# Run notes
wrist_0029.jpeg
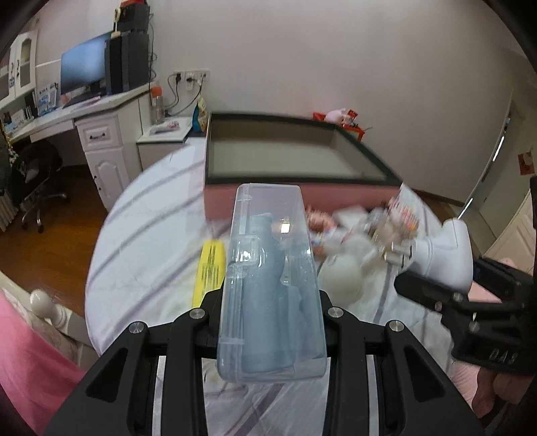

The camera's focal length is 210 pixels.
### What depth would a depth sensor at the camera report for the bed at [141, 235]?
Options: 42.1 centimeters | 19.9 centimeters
19.9 centimeters

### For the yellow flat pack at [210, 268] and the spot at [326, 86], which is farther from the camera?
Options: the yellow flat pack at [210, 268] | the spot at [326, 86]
the spot at [326, 86]

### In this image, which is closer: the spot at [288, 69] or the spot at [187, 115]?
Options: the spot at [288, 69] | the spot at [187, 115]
the spot at [288, 69]

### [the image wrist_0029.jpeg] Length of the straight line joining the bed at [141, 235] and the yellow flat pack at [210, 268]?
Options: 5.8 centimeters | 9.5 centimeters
9.5 centimeters

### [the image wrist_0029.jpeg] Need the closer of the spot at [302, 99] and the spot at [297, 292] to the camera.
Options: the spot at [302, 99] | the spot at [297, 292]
the spot at [297, 292]

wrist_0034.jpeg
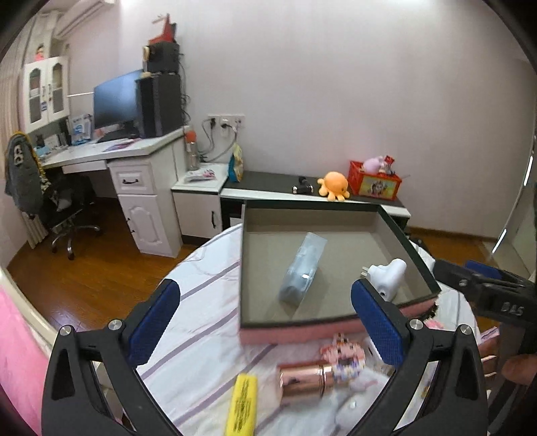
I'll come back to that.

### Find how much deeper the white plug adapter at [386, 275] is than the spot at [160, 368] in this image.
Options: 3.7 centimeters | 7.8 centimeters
7.8 centimeters

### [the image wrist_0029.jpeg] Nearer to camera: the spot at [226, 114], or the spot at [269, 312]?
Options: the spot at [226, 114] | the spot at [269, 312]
the spot at [269, 312]

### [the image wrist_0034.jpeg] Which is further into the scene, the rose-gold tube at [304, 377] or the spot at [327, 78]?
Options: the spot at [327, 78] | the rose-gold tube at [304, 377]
the spot at [327, 78]

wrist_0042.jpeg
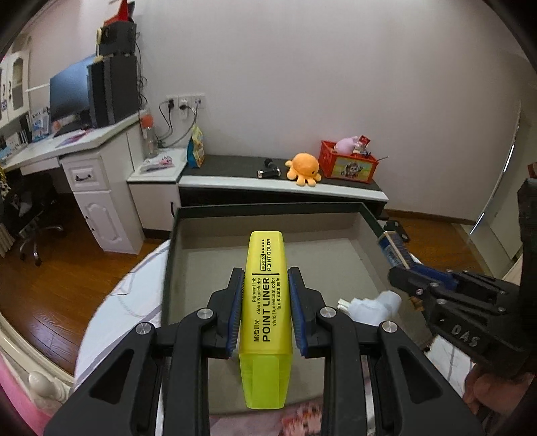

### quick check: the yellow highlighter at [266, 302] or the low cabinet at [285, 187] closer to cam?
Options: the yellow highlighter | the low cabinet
the yellow highlighter

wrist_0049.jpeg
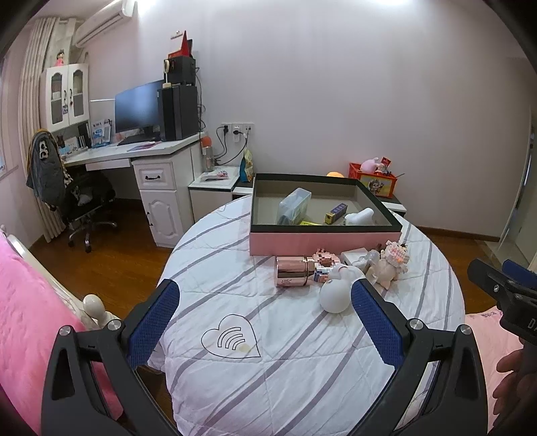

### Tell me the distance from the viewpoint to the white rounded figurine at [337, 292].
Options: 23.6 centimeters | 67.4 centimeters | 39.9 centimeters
23.6 centimeters

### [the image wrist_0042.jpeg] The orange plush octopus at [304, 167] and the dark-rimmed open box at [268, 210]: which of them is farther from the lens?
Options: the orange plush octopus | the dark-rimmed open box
the orange plush octopus

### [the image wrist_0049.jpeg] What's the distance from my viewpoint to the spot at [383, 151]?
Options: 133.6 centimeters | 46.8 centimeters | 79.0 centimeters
133.6 centimeters

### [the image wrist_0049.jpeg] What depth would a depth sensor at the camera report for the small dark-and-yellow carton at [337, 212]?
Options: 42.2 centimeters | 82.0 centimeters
42.2 centimeters

